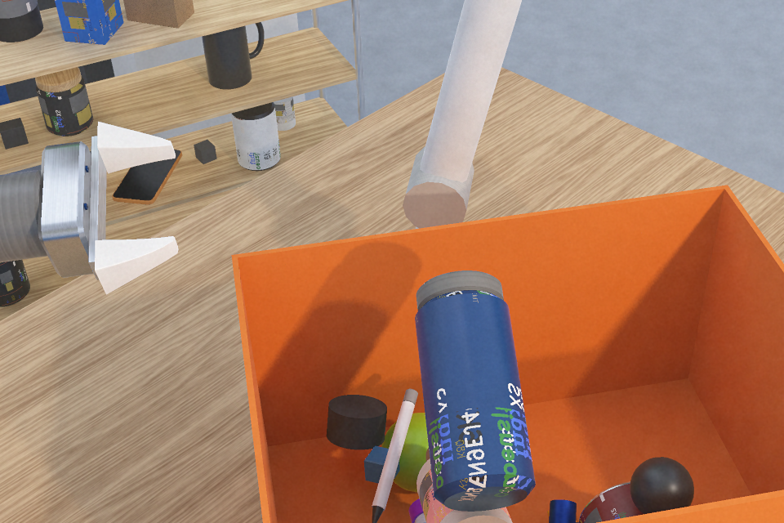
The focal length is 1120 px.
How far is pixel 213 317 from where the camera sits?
1132 mm

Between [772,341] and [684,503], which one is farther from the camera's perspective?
[772,341]

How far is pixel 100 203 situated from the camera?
80.5 cm

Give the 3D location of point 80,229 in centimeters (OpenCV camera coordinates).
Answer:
(-21.2, -2.2, 76.6)

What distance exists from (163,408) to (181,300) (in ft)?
0.491

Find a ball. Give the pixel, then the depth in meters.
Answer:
(661, 485), 0.801 meters

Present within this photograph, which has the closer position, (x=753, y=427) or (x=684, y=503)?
(x=684, y=503)

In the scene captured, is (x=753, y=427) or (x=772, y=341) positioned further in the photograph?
(x=753, y=427)

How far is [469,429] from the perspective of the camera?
0.712 m

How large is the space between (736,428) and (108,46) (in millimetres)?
1119

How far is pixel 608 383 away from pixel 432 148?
0.884 ft

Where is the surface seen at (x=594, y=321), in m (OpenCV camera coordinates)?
(0.175, 0.052, 0.970)

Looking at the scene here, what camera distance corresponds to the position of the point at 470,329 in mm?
743

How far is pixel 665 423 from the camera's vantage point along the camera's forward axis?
39.33 inches

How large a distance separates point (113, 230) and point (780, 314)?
145.3 centimetres

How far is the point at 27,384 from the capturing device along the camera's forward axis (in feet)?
3.504

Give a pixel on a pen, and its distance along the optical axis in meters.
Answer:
(394,454), 0.877 meters

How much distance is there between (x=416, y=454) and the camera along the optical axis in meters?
0.908

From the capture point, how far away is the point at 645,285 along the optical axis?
954 mm
